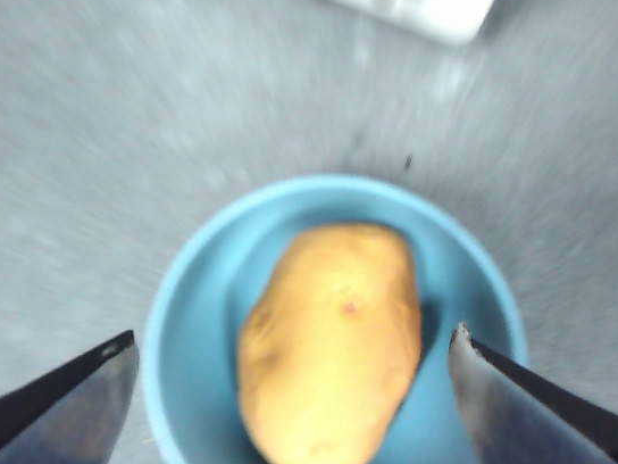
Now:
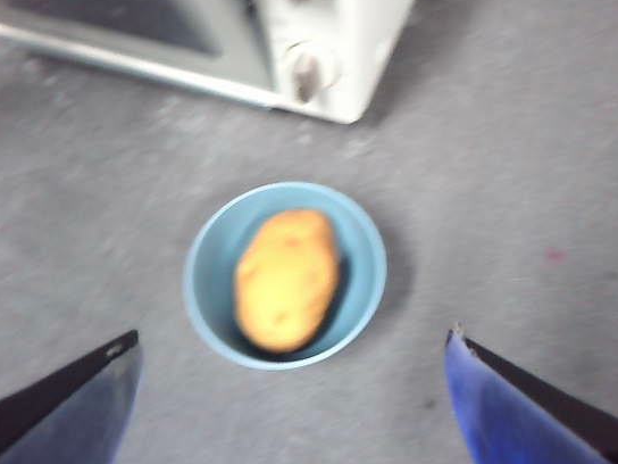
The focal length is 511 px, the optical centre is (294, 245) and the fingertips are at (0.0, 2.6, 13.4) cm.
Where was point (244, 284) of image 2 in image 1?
[257, 377]
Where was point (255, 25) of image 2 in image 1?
out of view
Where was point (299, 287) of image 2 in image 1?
[361, 399]
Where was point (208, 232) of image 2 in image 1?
[186, 267]
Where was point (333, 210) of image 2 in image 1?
[410, 223]
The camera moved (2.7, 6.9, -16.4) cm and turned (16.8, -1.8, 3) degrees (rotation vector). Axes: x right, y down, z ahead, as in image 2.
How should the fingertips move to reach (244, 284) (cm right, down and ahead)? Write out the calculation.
Same point in image 1: (257, 377)
Lens distortion: small
With the camera's turn undone = (257, 377) rotated by (-16.8, 1.8, -3) degrees = (282, 557)
Shift in y = 557 − 284 = 273 px
Pixels from centre = 557 − 245 = 312 px
Depth = (focal length × move down − pixels from centre × move ahead) / shift = (511 × 6.9 − 312 × (-16.4)) / 273 = (3525.9 − (-5116.8)) / 273 = 8642.7 / 273 = 31.7 cm
Right of the camera = (x − centre x) × depth / focal length = (244 − 294) × 31.7 / 511 = -3.1 cm
Down from the camera = (y − centre y) × depth / focal length = (284 − 245) × 31.7 / 511 = 2.4 cm
Offset = (right, down, depth) − fingertips = (-3.1, 2.4, 31.7) − (0.0, 2.6, 13.4) = (-3.1, -0.2, 18.3) cm
If I closed now, would that point be between the fingertips? no
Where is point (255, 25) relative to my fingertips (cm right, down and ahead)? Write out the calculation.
Same point in image 1: out of view, so can't triangulate
Estimated depth ≈ 33.4 cm
Right of the camera = (x − centre x) × depth / focal length = (255 − 294) × 33.4 / 511 = -2.5 cm
Down from the camera = (y − centre y) × depth / focal length = (25 − 245) × 33.4 / 511 = -14.4 cm
Offset = (right, down, depth) − fingertips = (-2.5, -14.4, 33.4) − (0.0, 2.6, 13.4) = (-2.5, -17.0, 20.0) cm
If I closed now, would that point be between the fingertips? no
